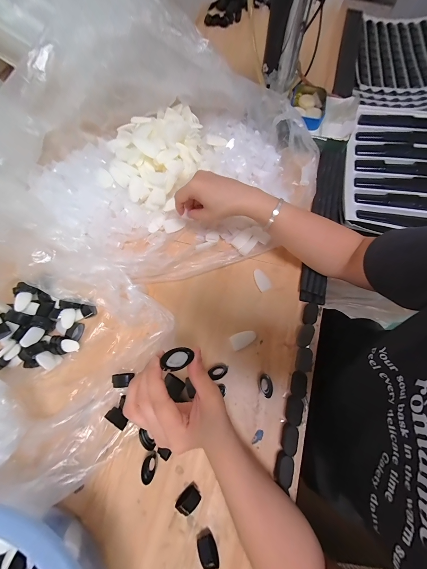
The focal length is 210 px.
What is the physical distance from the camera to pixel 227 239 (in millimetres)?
411

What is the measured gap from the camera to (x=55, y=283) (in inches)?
13.40

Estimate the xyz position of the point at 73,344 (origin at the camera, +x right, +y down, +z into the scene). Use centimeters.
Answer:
(-23.3, 10.0, 35.4)

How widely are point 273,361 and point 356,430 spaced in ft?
0.515

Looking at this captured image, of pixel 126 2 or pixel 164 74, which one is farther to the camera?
pixel 164 74

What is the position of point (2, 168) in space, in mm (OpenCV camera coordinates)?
(-368, -202, 370)

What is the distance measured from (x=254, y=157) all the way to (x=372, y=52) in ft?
2.915

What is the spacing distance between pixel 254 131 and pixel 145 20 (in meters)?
0.244

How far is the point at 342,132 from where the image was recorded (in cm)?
45.2

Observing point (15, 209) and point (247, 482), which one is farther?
point (15, 209)

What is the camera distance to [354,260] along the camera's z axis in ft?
1.101

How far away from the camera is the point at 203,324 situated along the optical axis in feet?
1.199

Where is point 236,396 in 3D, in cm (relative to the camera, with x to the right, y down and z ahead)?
(3.6, 17.7, 33.6)

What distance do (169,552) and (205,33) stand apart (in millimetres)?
1200

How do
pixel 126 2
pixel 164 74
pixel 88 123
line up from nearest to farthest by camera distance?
pixel 126 2
pixel 164 74
pixel 88 123

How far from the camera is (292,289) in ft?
1.254

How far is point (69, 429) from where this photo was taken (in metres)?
0.311

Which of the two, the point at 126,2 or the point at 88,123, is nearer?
the point at 126,2

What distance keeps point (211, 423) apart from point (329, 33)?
76.3cm

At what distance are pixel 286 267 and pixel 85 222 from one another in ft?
1.273

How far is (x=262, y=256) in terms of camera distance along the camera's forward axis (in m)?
0.402

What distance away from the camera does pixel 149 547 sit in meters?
0.286

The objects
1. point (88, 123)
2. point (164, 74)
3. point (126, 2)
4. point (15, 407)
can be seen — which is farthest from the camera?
point (88, 123)
